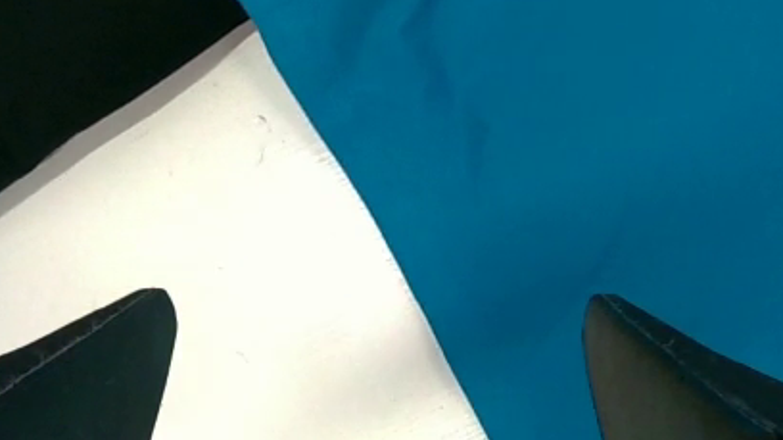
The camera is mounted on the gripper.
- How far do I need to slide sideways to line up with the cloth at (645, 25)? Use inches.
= right 4.2
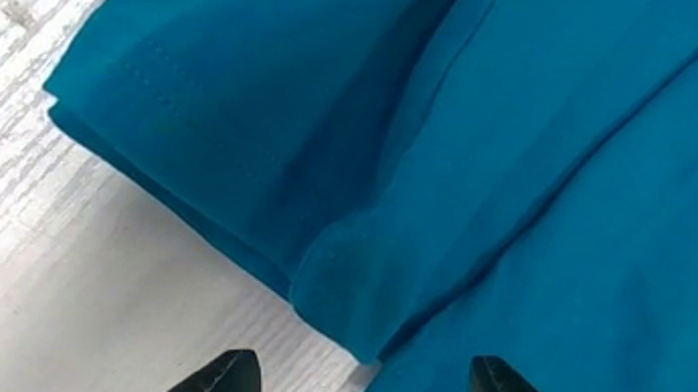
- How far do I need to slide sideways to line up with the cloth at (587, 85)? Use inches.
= right 2.1
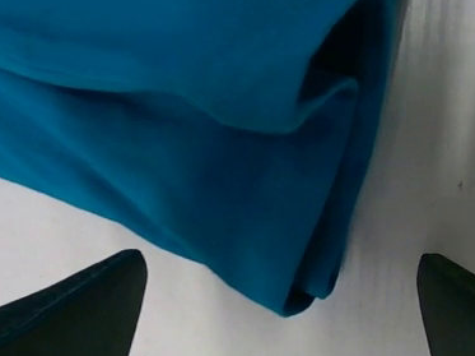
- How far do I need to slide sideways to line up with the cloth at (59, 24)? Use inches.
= left 2.5
